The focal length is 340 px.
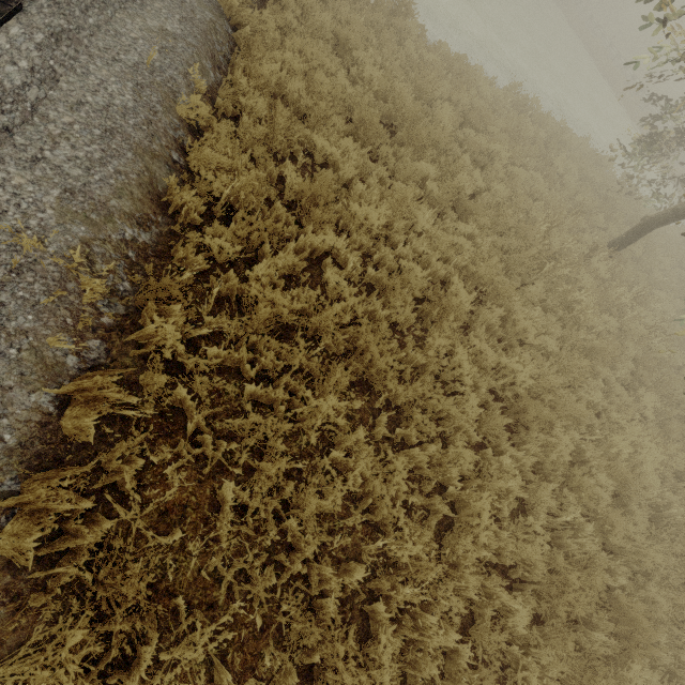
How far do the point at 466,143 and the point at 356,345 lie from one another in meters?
7.48

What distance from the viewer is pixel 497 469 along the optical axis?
16.1ft

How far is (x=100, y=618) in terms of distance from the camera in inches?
103

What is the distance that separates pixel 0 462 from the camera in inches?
94.6

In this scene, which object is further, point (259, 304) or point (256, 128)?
point (256, 128)

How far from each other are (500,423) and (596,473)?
223 cm

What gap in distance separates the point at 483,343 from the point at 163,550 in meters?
4.65

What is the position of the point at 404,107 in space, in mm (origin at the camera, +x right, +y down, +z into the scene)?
(1353, -5166, 7531)

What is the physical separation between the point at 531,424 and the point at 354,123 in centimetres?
617

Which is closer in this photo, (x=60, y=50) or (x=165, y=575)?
(x=165, y=575)

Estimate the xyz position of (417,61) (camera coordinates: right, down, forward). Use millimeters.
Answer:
(2114, -7870, 9594)

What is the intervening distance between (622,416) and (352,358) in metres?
5.59

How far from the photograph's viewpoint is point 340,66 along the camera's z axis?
721 centimetres

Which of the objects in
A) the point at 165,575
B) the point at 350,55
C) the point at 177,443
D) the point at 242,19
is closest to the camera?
the point at 165,575

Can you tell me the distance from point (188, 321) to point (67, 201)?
1.54 m

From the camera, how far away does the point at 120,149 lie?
12.4 feet

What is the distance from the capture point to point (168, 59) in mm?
4723

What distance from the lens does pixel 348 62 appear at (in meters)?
7.90

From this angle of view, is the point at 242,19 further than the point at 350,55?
No

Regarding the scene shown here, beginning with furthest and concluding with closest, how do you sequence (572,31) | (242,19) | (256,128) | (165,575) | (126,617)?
(572,31) > (242,19) > (256,128) > (165,575) > (126,617)

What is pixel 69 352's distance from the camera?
2.90 metres

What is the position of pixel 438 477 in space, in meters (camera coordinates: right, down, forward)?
(1.25, 1.77, 4.48)

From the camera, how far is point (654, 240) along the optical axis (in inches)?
509
